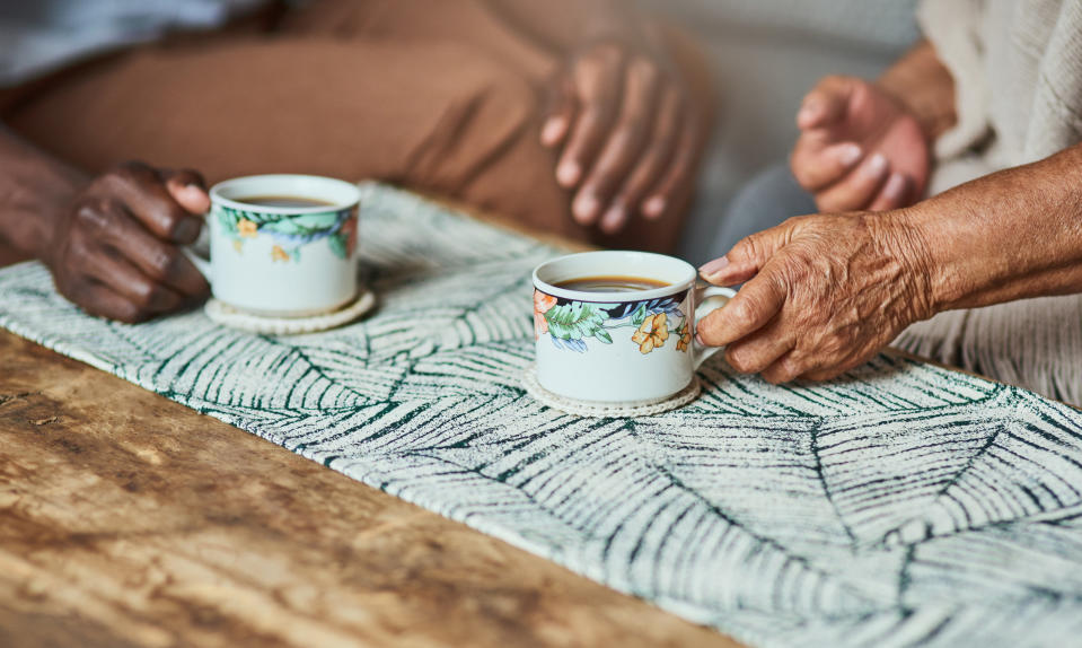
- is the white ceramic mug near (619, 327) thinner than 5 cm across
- no
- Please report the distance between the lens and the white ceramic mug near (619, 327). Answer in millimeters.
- Somewhere near 770 mm.
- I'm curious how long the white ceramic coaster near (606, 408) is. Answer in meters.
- Best guess, 0.089 m.
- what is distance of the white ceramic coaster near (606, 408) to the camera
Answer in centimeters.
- 79.2 cm, roughly.
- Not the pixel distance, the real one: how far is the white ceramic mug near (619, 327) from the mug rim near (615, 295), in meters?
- Straight line: 0.018 m.
